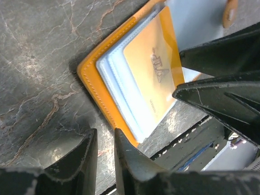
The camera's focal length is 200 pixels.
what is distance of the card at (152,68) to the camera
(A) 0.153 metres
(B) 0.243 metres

A

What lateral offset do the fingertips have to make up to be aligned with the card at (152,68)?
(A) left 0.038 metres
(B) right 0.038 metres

B

